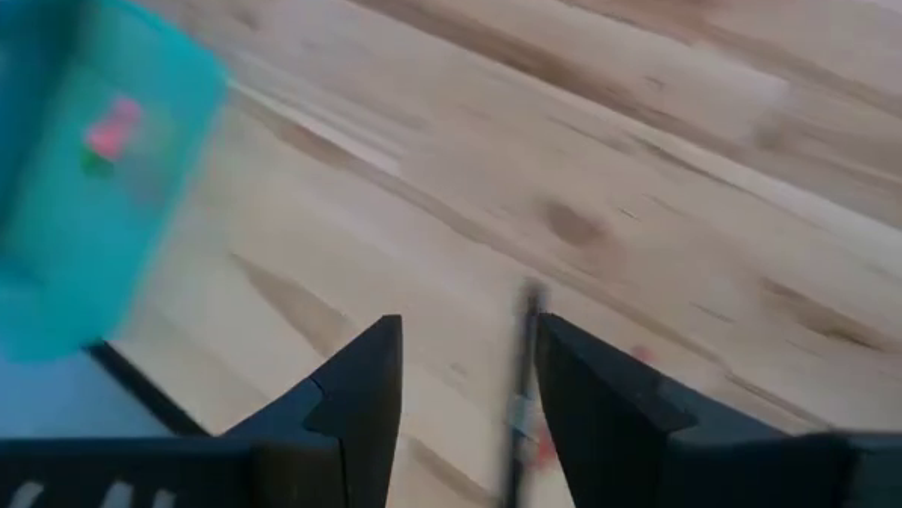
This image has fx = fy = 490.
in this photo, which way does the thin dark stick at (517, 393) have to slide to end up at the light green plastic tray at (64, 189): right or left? left
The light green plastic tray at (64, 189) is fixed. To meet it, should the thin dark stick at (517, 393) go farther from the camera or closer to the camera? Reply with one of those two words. farther
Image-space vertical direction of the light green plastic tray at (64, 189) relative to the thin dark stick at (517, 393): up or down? up
